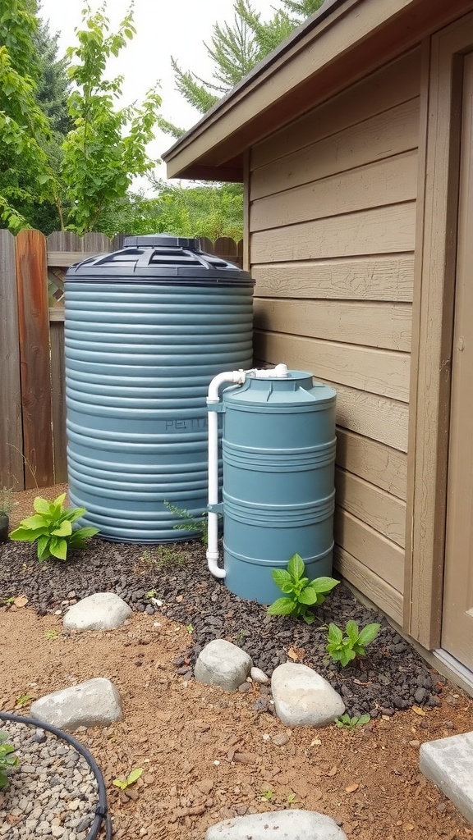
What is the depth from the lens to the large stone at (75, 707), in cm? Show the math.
Opposite edges: (31, 716), (115, 687)
Actual span across the view ≈ 30.7 cm
Span in the image = √((115 - 31)² + (716 - 687)²) = 89 px
Focal length ≈ 700 px
Distance from the camera = focal length · actual span / span in the image = 700 · 30.7 / 89 = 241.5 cm
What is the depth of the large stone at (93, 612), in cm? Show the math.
Opposite edges: (64, 615), (132, 612)
Actual span across the view ≈ 30.4 cm
Span in the image = √((132 - 64)² + (615 - 612)²) = 68 px
Distance from the camera = focal length · actual span / span in the image = 700 · 30.4 / 68 = 312.9 cm
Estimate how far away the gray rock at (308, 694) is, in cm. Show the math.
Opposite edges: (273, 701), (343, 702)
Actual span across the view ≈ 24.6 cm
Span in the image = √((343 - 273)² + (702 - 701)²) = 70 px
Distance from the camera = focal length · actual span / span in the image = 700 · 24.6 / 70 = 246.0 cm
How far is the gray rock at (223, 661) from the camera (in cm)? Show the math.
Opposite edges: (199, 654), (249, 675)
Actual span across the view ≈ 20.6 cm
Span in the image = √((249 - 199)² + (675 - 654)²) = 54 px
Distance from the camera = focal length · actual span / span in the image = 700 · 20.6 / 54 = 267.0 cm
